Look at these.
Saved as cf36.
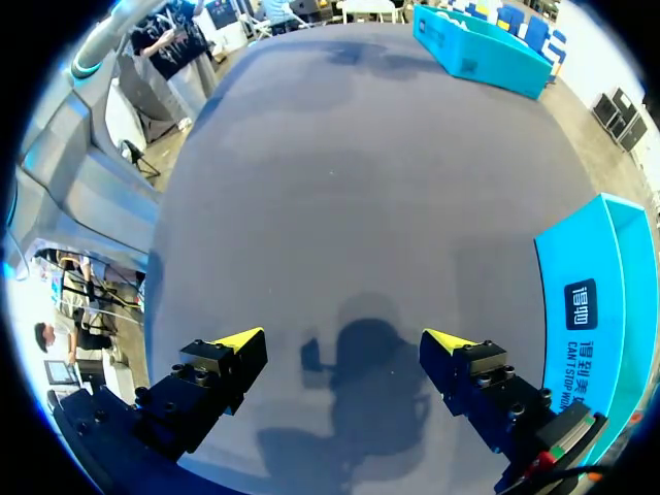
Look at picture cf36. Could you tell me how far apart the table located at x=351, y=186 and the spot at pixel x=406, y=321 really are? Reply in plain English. Roughly 17.7 centimeters in a straight line.
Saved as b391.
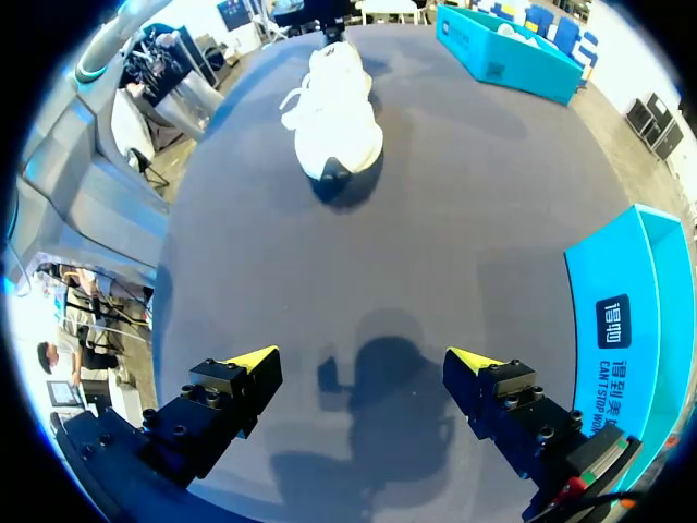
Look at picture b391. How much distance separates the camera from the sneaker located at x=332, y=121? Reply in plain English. That's 21.0 centimeters.
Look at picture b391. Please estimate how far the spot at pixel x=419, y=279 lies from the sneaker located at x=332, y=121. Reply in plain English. Around 19.6 centimeters, point to point.
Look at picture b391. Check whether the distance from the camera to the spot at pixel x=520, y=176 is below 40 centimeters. yes
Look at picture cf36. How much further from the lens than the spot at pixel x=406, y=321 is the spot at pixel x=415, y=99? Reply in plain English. Roughly 9.1 centimeters.
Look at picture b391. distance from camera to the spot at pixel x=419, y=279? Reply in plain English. Roughly 23.6 centimeters from the viewpoint.
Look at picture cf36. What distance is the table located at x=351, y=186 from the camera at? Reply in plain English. Roughly 27.0 centimeters from the viewpoint.
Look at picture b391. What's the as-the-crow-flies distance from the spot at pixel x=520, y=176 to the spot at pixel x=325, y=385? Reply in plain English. About 37.2 centimeters, straight-line.
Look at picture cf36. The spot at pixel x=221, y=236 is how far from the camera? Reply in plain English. Looks like 27.3 centimeters.
